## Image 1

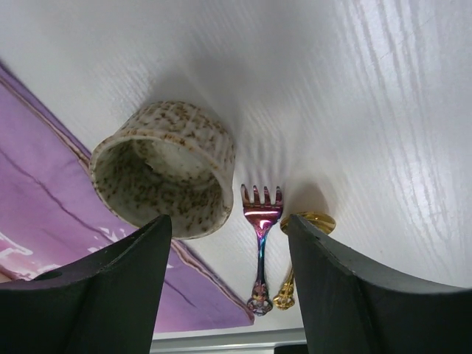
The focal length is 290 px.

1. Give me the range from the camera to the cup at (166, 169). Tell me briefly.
17.9 centimeters from the camera.
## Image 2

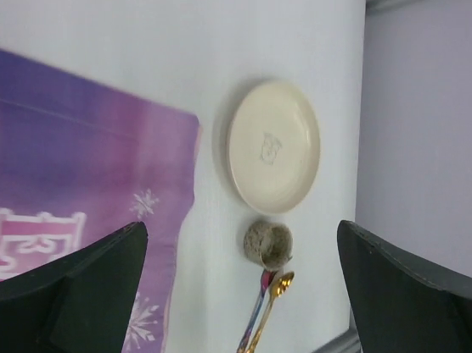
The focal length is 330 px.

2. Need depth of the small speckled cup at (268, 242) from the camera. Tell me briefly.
I'd say 51.0 centimeters.
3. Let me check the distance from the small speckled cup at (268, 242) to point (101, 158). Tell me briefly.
Approximately 27.9 centimeters.
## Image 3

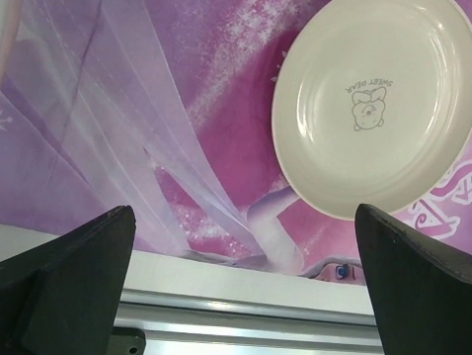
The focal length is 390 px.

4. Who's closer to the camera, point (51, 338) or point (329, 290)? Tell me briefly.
Point (51, 338) is in front.
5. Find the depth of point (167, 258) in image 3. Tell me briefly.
Its depth is about 32.8 centimeters.
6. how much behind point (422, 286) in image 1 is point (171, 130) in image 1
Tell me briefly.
That's about 6.4 centimeters.
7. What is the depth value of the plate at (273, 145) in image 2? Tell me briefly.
I'd say 50.7 centimeters.
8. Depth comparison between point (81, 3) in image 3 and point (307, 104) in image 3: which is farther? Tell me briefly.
I think point (307, 104) in image 3.
